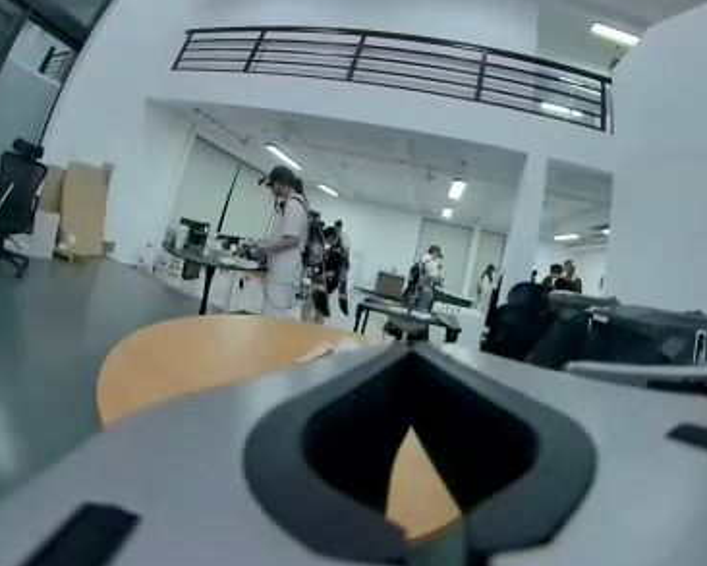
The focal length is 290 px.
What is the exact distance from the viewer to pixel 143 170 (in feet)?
12.183

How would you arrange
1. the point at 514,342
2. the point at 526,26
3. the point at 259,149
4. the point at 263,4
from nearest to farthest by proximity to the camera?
the point at 514,342, the point at 526,26, the point at 263,4, the point at 259,149

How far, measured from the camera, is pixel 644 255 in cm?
156.3

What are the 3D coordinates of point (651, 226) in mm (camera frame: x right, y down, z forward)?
(2220, -272, 1482)

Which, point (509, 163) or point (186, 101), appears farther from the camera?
point (186, 101)

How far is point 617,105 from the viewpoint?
1.852 meters

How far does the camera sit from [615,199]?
1.949m

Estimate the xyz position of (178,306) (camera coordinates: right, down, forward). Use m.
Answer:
(-2.169, 0.366, 3.601)

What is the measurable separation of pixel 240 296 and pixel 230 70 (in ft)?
9.380

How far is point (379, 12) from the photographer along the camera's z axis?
2.512 meters

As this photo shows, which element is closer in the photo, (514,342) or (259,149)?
(514,342)

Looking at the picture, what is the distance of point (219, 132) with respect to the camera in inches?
169.34

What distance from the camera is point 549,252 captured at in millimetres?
4375

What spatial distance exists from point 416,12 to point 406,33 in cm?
41.2

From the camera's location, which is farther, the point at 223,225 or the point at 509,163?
the point at 223,225

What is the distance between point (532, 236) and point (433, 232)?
3020mm

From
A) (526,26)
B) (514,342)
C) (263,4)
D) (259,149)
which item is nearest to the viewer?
(514,342)

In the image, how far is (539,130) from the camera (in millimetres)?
2107

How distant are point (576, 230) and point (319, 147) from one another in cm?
453.0

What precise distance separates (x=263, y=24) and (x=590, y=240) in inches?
244.50

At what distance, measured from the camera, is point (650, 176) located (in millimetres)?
1477

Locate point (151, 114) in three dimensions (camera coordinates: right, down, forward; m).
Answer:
(-2.993, -2.131, 3.408)

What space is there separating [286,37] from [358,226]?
3.582 m
